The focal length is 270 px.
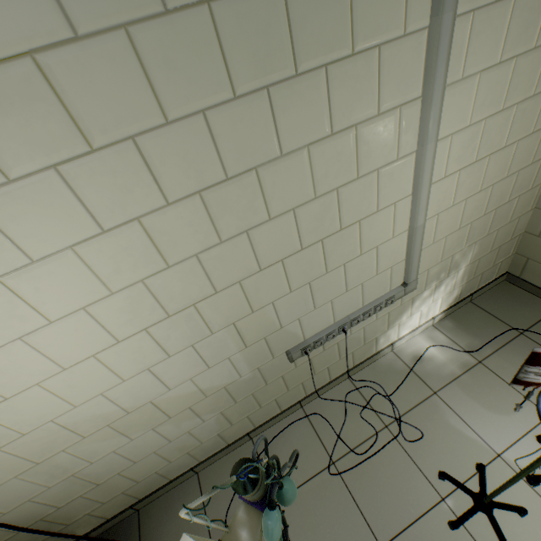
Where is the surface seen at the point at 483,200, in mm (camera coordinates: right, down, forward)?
(1532, -501, 1941)

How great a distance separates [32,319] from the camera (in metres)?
1.05

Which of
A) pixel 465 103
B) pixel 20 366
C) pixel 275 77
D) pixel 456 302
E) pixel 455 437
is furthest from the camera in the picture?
pixel 456 302

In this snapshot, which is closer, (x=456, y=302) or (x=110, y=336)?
(x=110, y=336)

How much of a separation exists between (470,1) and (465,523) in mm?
2752

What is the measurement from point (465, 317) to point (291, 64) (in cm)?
276

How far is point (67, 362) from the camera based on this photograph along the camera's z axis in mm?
1211

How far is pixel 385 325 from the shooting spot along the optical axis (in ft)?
7.57

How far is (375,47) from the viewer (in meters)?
1.06

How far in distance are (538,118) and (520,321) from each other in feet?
5.68

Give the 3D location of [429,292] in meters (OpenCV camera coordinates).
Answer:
(1.37, 0.19, 2.33)

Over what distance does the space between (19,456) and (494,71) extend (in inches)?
122

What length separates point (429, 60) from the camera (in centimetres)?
116

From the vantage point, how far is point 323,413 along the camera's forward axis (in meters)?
2.32

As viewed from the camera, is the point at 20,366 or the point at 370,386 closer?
the point at 20,366

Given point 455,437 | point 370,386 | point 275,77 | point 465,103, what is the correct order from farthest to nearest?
point 370,386, point 455,437, point 465,103, point 275,77

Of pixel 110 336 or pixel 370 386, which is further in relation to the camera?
pixel 370 386

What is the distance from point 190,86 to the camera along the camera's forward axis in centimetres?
88

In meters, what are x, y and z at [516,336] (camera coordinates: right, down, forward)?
(2.18, 0.59, 2.39)

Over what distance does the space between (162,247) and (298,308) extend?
0.92 meters

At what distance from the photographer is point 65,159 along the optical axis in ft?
2.76

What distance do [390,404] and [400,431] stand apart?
0.67 ft

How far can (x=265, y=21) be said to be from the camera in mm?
872
